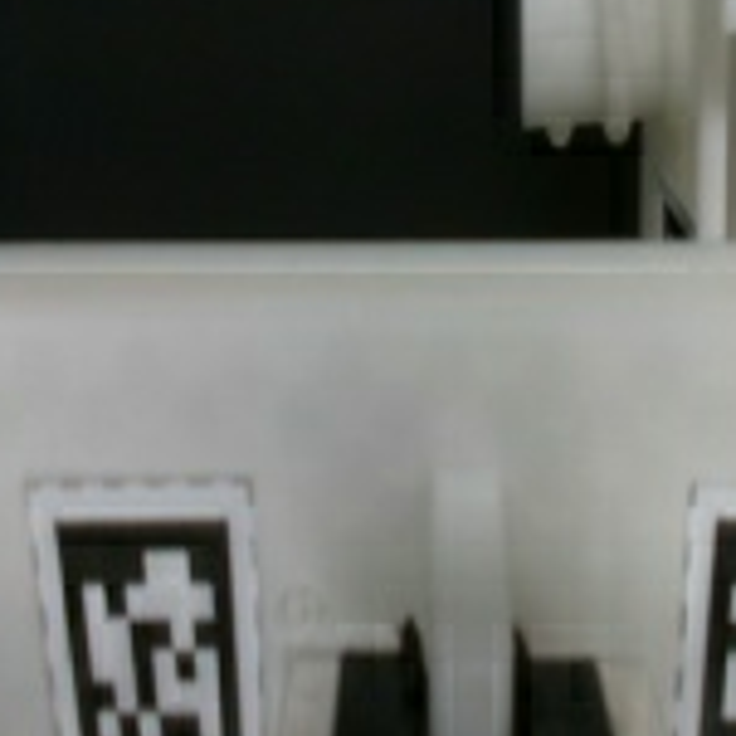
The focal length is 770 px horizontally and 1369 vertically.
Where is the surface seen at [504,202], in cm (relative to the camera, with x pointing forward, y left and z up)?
(16.1, -2.9, 2.0)

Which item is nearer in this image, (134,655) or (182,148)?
(134,655)

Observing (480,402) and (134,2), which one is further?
(134,2)

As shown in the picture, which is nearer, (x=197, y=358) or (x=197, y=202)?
(x=197, y=358)

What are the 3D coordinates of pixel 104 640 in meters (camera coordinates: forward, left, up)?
(0.120, 0.039, -0.023)

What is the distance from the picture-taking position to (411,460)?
0.355 ft

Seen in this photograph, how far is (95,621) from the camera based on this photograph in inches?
4.70

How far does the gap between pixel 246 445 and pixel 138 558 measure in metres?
0.020

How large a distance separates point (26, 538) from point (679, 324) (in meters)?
0.094

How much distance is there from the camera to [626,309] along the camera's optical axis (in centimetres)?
10.1

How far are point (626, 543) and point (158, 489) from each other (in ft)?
0.219

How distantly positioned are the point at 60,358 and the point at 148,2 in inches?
2.75

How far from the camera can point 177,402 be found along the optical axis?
0.361ft

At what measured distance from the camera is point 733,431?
0.335ft

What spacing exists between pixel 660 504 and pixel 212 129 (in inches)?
4.14

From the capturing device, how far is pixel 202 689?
0.395 ft

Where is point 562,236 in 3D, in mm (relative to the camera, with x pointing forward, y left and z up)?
(160, -41, 16)

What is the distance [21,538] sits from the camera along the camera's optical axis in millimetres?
117

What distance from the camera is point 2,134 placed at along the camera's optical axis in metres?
0.175

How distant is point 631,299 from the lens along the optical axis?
100 mm
